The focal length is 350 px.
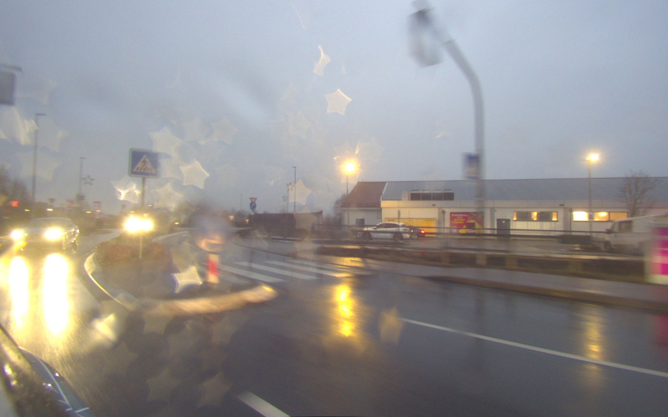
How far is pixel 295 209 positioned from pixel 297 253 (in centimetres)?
3141

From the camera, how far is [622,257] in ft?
40.7

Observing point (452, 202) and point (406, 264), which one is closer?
point (406, 264)

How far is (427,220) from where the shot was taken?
3756 centimetres

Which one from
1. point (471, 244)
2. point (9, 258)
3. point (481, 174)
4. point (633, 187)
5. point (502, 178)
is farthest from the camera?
point (633, 187)

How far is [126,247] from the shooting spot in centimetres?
1168

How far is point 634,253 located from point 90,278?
1718 centimetres

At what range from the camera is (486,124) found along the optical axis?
10251 mm

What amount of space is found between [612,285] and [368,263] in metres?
6.85

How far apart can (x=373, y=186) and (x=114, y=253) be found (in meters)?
48.0

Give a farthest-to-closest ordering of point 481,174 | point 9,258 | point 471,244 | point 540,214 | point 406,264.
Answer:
point 540,214, point 9,258, point 471,244, point 406,264, point 481,174

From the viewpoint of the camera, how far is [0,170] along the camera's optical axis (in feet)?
117

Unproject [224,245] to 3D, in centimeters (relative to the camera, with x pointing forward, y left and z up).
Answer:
(612, 183, -65)

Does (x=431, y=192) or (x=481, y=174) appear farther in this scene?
(x=431, y=192)

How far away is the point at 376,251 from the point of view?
14575 millimetres

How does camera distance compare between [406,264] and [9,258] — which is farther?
[9,258]

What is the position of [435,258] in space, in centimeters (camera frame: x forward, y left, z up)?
(1395, -430, -199)

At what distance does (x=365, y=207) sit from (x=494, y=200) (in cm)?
1553

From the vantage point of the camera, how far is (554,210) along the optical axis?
3507 centimetres

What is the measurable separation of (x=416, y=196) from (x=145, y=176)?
33.2 m

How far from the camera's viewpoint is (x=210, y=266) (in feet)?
34.9

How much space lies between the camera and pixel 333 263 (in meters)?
12.5

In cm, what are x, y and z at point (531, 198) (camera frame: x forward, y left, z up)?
(3563, -2078, 84)
